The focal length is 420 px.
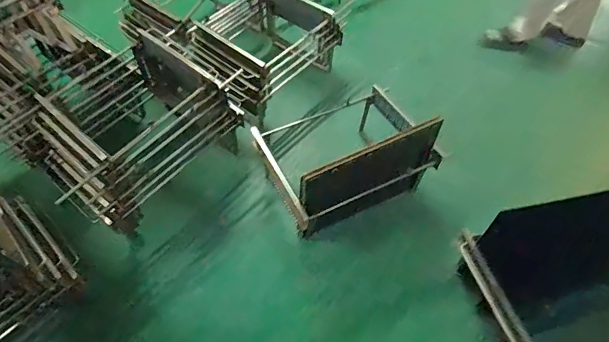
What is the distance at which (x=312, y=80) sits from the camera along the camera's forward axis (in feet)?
7.034

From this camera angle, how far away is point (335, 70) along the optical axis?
218.0 cm

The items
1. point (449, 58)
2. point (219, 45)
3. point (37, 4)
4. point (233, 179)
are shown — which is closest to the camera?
point (37, 4)

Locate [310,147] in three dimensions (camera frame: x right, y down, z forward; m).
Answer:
(0.022, -0.111, 1.991)

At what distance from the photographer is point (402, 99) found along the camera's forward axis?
211.1 centimetres

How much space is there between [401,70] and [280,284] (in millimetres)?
1275

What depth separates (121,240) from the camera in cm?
157.3

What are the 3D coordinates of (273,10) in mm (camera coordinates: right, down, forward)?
(-177, -906, 2375)

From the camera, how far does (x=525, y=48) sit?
2.270 meters

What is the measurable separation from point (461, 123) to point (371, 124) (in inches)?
20.72

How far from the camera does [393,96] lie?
2.118 metres

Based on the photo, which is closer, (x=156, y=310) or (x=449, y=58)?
(x=156, y=310)

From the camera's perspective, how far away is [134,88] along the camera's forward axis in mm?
1742

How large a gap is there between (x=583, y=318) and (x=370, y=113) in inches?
41.99

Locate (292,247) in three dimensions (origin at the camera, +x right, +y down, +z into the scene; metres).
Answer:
(-0.048, 0.288, 1.586)

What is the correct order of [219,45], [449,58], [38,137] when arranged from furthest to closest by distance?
[449,58]
[219,45]
[38,137]

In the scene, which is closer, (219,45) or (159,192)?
(159,192)

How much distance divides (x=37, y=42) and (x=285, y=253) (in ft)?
4.423

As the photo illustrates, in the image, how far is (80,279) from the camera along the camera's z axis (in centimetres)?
149.2

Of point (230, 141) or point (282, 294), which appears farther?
point (230, 141)

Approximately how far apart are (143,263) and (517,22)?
215.2 centimetres

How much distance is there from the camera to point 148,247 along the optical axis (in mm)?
1594

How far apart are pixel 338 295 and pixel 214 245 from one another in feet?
1.706
